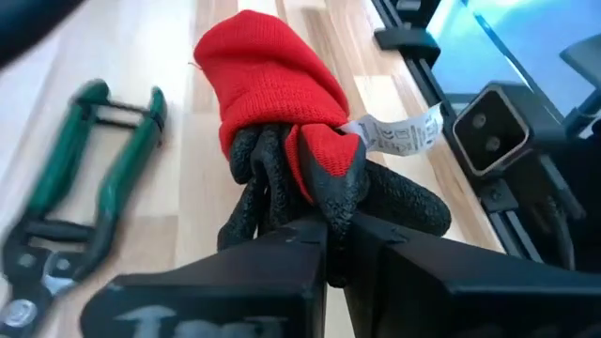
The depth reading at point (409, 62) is 26.9cm.
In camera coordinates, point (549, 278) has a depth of 4.0cm.
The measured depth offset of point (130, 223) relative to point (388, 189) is 4.5cm.
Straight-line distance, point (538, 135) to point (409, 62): 13.7cm.
